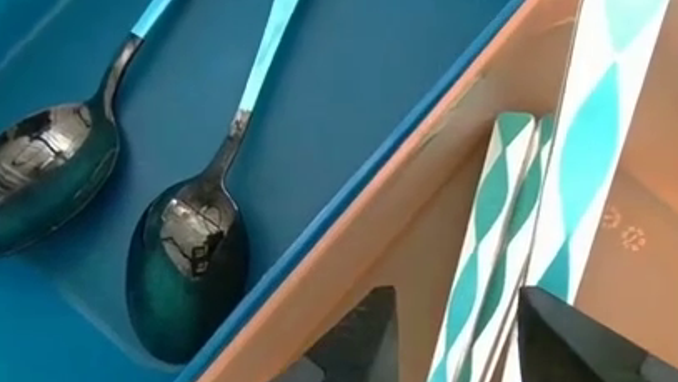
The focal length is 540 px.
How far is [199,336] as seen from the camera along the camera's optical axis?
15.3 centimetres

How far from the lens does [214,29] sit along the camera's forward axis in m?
0.176

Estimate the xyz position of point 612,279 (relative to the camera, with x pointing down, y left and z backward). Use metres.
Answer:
(0.026, -0.081, -0.150)

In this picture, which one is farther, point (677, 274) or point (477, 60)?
point (677, 274)

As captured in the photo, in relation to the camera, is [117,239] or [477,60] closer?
[477,60]

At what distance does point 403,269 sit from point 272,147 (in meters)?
0.054

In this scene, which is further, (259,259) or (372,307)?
(259,259)

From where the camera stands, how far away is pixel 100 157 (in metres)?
0.163

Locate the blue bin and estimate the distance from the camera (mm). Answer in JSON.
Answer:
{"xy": [372, 34], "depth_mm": 172}

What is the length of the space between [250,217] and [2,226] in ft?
0.204

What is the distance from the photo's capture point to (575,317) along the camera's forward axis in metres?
0.084

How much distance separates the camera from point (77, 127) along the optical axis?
0.531ft

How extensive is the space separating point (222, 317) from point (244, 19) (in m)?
0.091

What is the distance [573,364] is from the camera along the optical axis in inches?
2.81

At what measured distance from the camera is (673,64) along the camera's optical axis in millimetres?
115

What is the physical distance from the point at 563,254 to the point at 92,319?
13.5 centimetres

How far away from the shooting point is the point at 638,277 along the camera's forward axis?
0.489 ft

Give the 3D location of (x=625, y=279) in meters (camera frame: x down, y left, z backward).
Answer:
(0.026, -0.085, -0.149)
